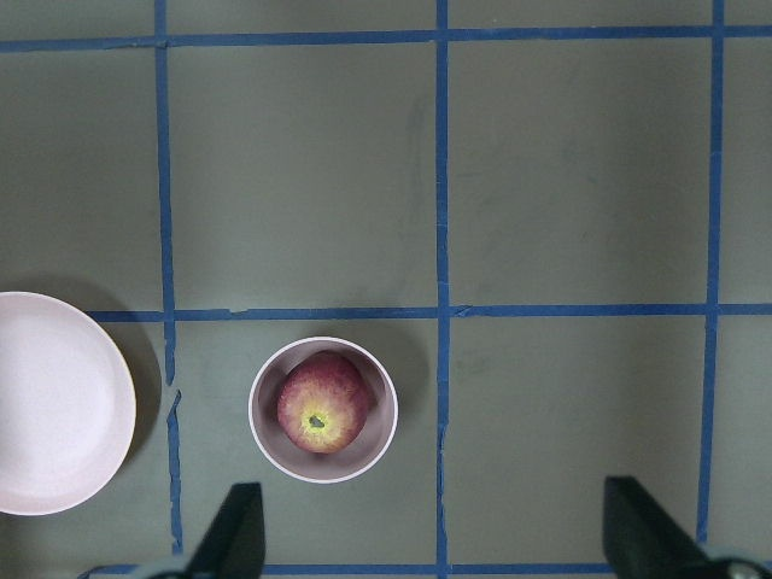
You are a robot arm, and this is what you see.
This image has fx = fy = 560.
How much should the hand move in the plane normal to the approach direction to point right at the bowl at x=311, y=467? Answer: The in-plane displacement from the gripper axis to the bowl at x=311, y=467 amounts to 0.078 m to the left and 0.120 m down.
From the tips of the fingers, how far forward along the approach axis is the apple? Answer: The fingertips would draw level with the apple after a forward move of 0.266 m.
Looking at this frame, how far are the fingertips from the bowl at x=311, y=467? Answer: The distance from the fingertips to the bowl at x=311, y=467 is 0.328 m.
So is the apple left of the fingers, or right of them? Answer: In the photo, the apple is found to the left of the gripper.
